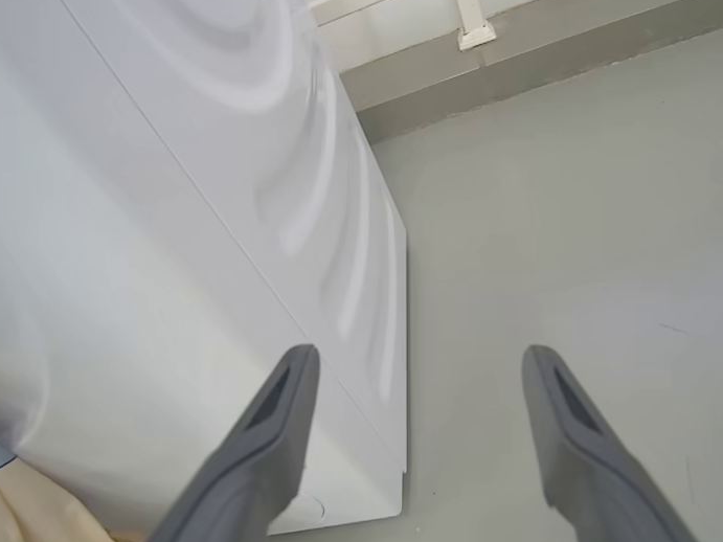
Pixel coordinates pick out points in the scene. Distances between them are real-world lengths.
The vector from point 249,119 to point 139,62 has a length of 9.4 cm.
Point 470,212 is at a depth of 66.6 cm.
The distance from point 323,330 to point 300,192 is 10.1 cm.
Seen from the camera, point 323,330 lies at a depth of 35.6 cm.
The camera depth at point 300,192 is 37.6 cm.
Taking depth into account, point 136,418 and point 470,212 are 47.5 cm apart.
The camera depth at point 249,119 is 32.9 cm.
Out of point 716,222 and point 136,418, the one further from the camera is point 716,222.
